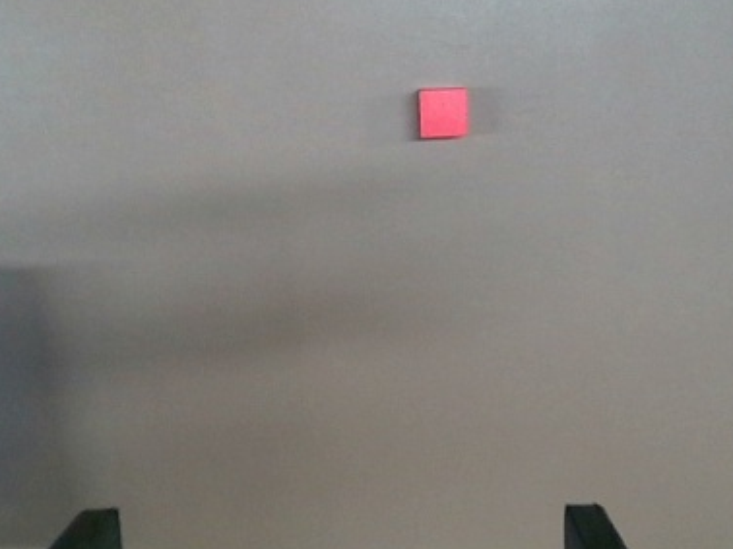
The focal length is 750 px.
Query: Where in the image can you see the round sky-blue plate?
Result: not in the image
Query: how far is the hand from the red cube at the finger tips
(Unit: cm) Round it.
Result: 43 centimeters
